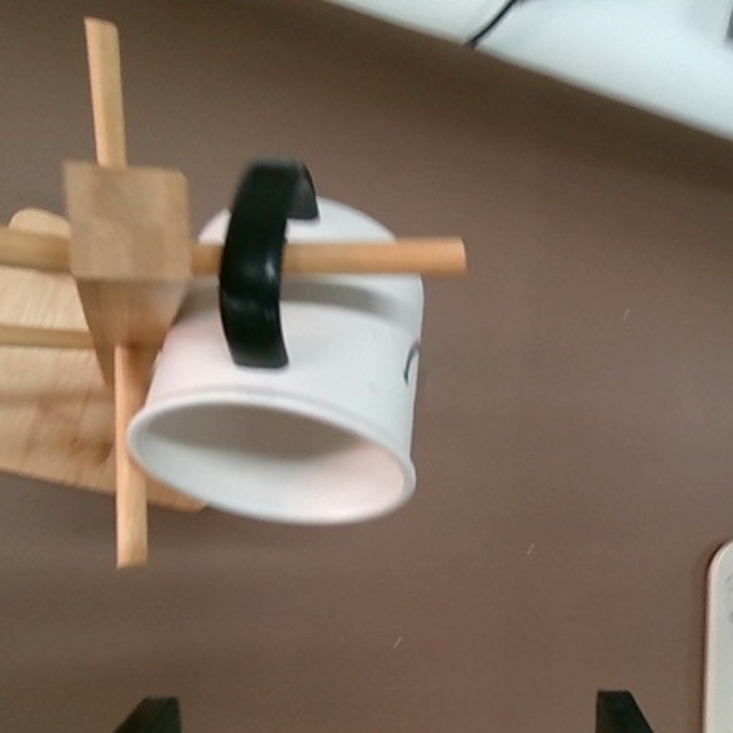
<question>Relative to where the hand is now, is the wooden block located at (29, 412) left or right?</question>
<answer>left</answer>
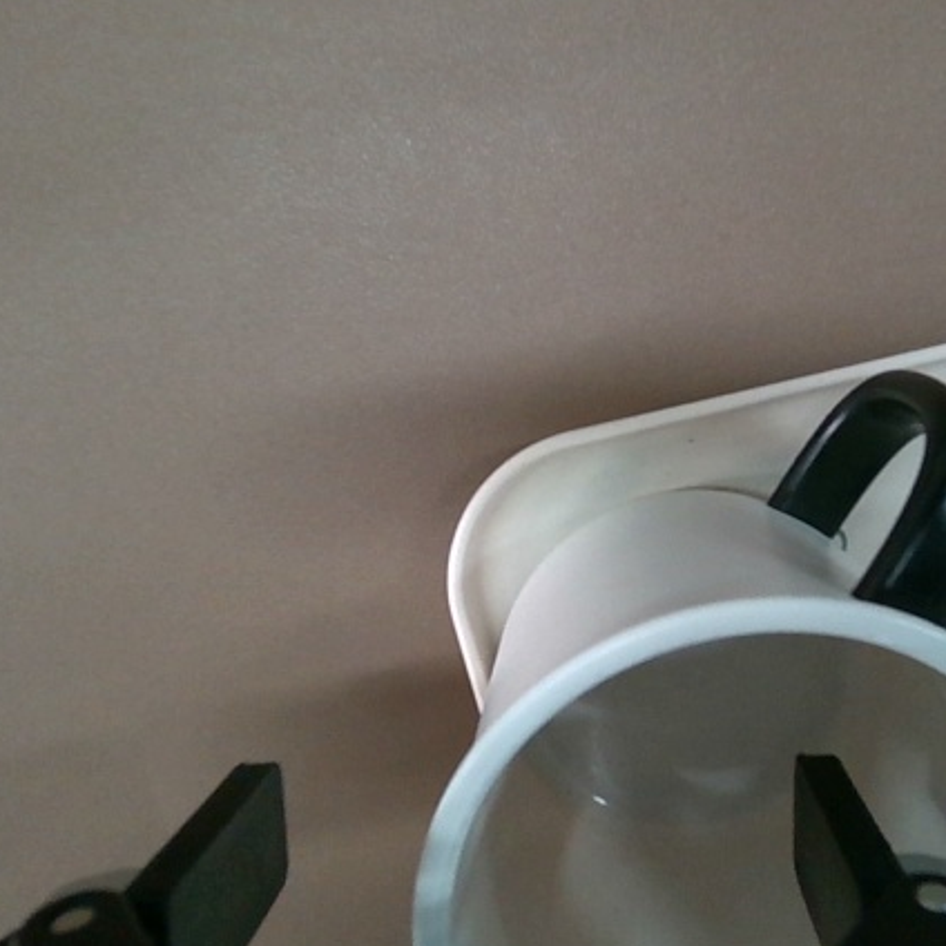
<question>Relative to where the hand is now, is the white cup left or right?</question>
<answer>right</answer>
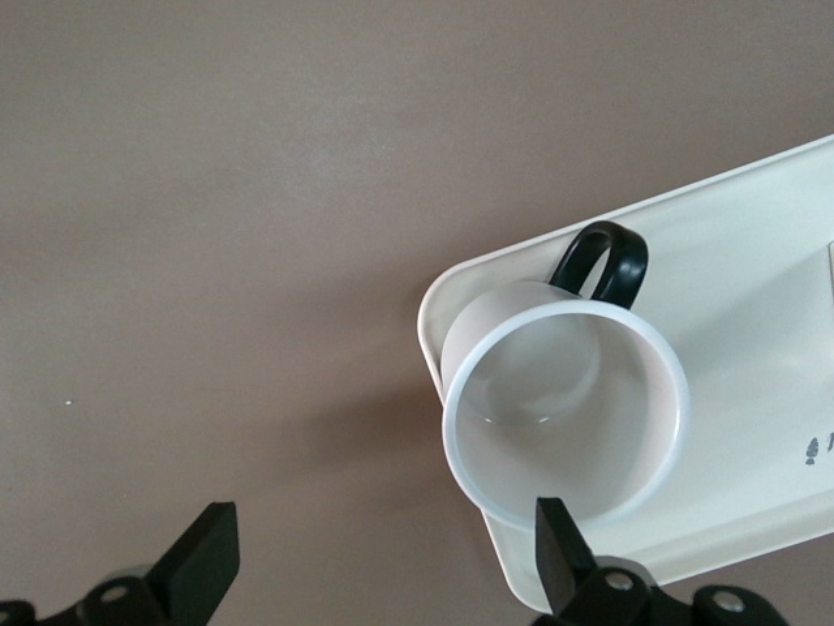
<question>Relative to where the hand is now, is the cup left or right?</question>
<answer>right</answer>
